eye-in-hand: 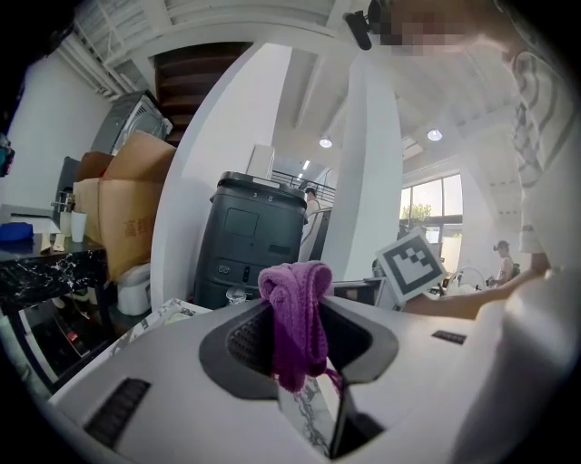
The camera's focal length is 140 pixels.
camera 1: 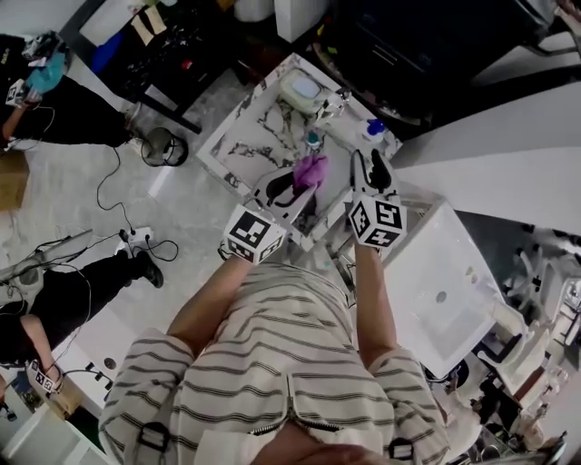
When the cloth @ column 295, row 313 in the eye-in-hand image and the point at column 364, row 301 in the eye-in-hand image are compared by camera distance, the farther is the point at column 364, row 301 in the eye-in-hand image.
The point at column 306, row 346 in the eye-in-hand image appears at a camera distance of 8.0 cm.
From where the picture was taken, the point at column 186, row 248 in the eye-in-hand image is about 70.5 cm away.
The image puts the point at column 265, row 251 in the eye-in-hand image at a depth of 68.8 cm.
